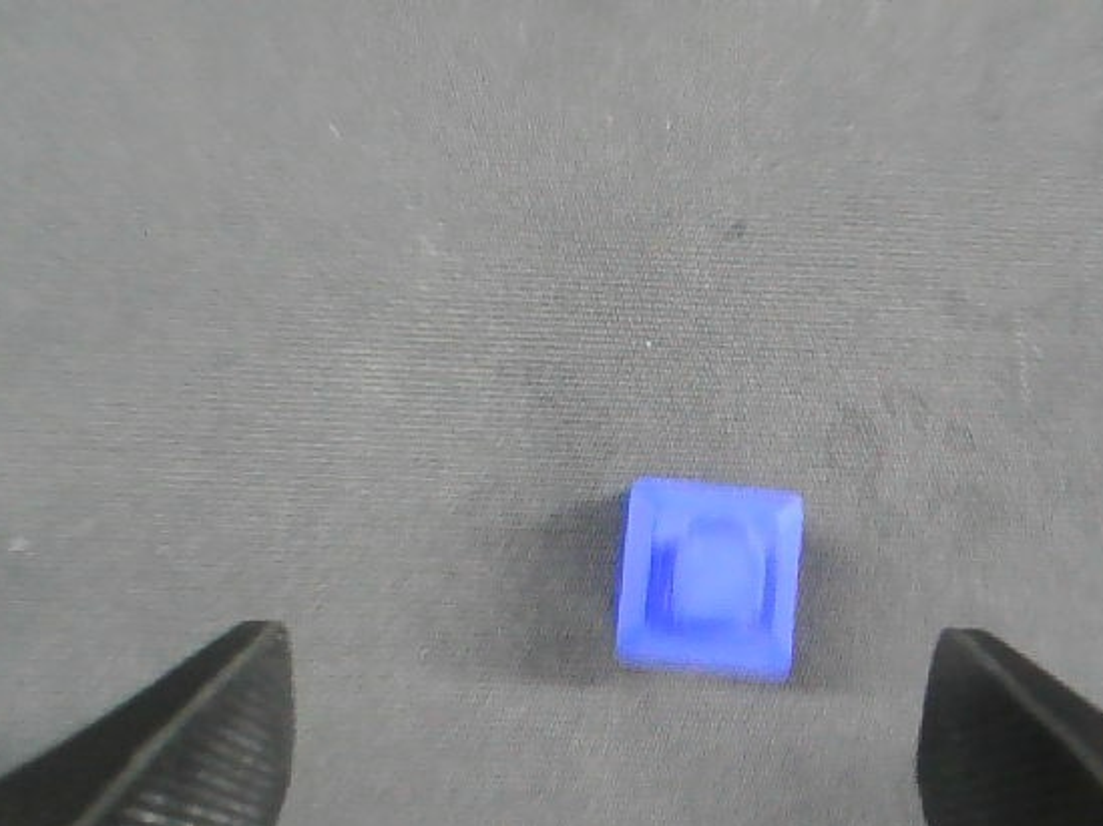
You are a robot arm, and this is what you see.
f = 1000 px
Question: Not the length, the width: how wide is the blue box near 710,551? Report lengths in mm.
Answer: 46

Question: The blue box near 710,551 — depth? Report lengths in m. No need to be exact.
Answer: 0.25

